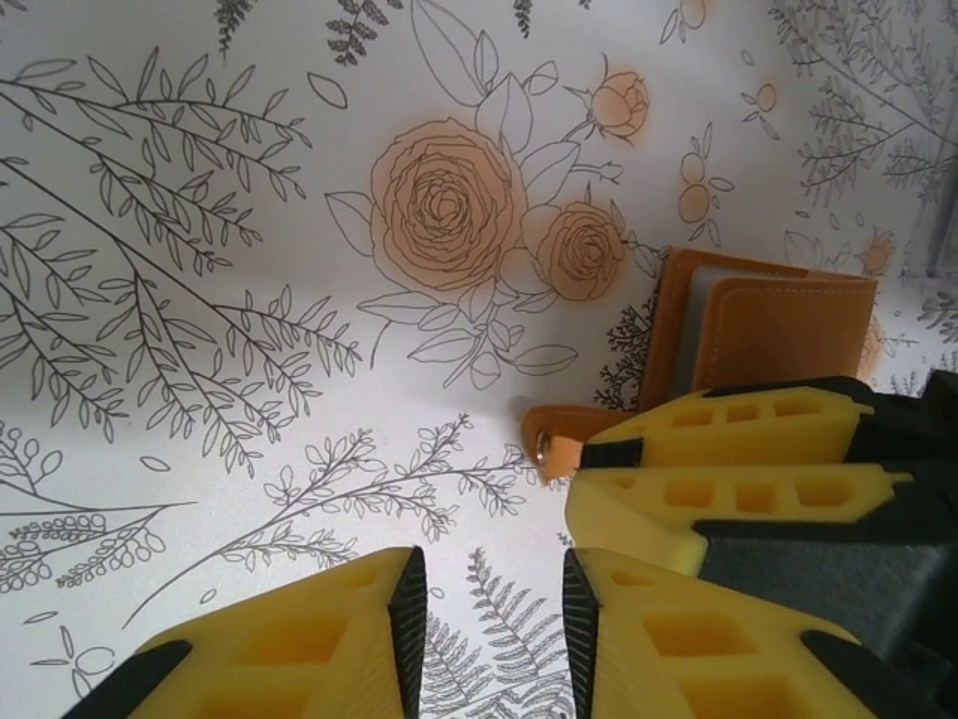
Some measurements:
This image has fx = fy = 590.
The horizontal offset in the image from the tool tip to the card holder near (779,322) is 0.081 m to the right.
The approach-axis offset between the TCP and the card holder near (779,322) is 0.082 m.
